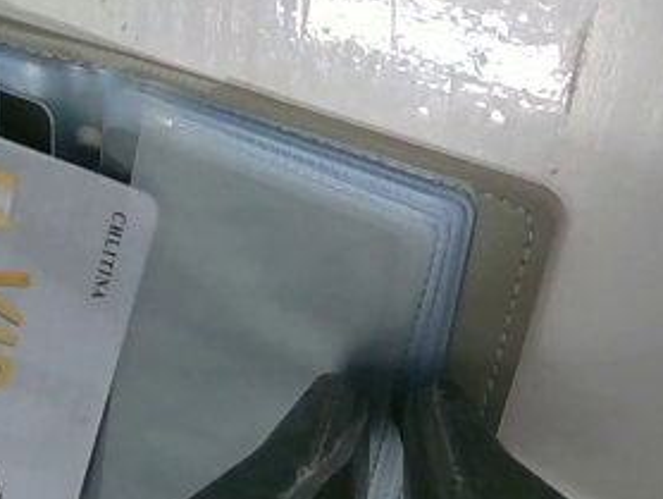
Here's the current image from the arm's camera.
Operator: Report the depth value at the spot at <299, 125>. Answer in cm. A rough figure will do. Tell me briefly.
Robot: Estimated at 14 cm.
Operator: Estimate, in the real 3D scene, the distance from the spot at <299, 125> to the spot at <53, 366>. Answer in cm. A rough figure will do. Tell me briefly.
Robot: About 7 cm.
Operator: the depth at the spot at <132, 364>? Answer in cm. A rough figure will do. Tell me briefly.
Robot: 17 cm from the camera.
